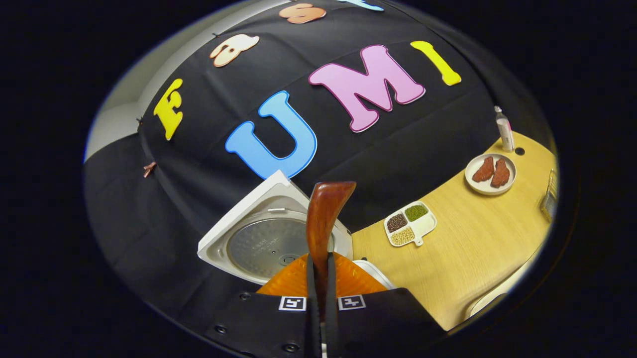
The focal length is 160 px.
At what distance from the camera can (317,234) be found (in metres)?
0.110

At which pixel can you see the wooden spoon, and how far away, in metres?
(323,223), 0.108 metres

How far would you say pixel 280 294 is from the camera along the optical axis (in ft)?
0.230

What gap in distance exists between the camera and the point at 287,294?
0.071 metres

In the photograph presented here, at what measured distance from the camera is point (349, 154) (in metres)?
0.552

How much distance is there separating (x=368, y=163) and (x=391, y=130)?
0.162 meters

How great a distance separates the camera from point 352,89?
448 millimetres

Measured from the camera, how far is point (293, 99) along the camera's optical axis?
1.614 ft

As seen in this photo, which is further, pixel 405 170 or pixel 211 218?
pixel 211 218

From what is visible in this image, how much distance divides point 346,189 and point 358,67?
568 millimetres

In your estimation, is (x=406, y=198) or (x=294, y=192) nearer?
(x=294, y=192)

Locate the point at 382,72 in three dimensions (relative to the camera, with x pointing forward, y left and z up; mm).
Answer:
(401, -226, 442)

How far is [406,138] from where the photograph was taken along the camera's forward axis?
1.622 ft

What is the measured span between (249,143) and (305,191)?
30.4 cm

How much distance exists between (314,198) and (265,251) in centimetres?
22.3

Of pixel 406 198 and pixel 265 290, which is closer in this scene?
pixel 265 290

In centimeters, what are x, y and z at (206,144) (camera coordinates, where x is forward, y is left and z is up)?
(53.5, 47.5, 18.3)

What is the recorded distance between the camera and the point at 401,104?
445 mm
